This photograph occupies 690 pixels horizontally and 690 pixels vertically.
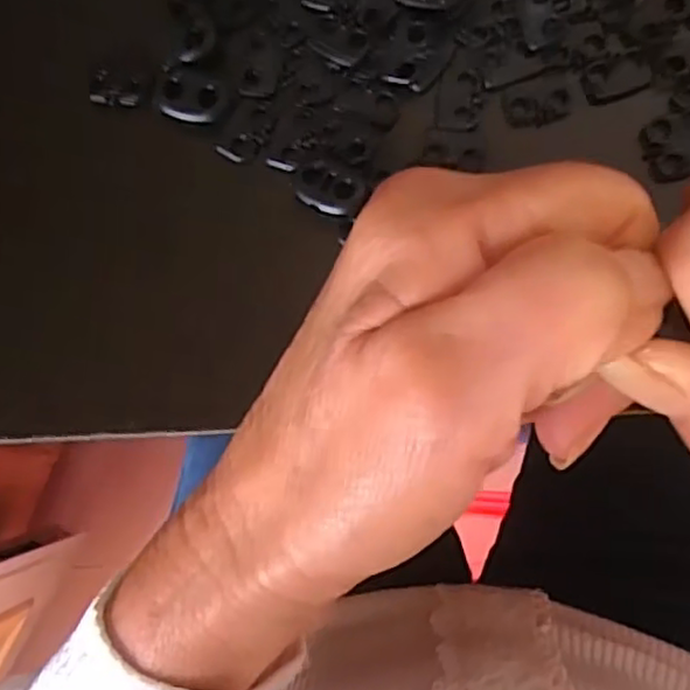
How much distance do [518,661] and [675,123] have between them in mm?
200

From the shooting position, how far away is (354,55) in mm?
211

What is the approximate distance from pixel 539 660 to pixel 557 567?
0.17 m

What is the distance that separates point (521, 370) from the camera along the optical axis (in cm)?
11.7

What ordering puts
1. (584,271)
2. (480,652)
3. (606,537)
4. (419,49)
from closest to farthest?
(584,271), (419,49), (480,652), (606,537)

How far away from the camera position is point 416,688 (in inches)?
10.96

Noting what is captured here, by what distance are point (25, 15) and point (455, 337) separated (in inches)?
18.35

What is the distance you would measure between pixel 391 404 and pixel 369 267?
26 mm

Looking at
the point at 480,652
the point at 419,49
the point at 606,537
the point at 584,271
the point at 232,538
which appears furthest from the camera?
the point at 606,537

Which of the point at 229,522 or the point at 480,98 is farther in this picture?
the point at 480,98

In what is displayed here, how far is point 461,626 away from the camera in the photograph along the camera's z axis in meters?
0.31

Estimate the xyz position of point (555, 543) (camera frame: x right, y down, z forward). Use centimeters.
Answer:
(12.8, 12.1, 45.3)

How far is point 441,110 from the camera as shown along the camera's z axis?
0.21 metres

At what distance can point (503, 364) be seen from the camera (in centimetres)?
11.6

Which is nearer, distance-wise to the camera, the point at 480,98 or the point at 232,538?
the point at 232,538

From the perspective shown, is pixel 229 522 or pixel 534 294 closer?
pixel 534 294

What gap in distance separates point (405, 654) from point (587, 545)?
0.19 meters

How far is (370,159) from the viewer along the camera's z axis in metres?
0.21

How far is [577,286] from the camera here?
4.55 inches

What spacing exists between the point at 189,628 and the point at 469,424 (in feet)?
0.25

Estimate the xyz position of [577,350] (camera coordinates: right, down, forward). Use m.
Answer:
(0.037, 0.001, 0.117)

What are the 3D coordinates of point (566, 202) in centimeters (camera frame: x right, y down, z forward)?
(3.9, -2.5, 13.2)

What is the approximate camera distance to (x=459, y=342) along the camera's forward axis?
0.387 ft
